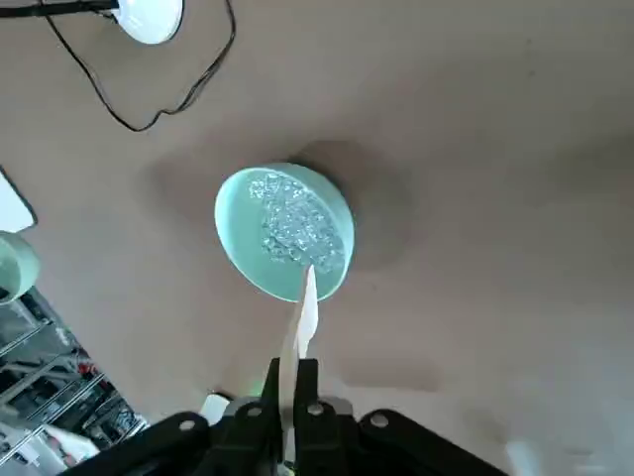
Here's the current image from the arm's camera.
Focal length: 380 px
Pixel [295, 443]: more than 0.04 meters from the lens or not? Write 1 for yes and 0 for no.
1
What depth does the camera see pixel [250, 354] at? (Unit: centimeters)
84.9
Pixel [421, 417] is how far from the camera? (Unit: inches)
27.2
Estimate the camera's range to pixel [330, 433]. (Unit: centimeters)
9.6
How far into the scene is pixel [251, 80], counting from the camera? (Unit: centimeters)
50.7
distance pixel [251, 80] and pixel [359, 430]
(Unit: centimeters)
49.1
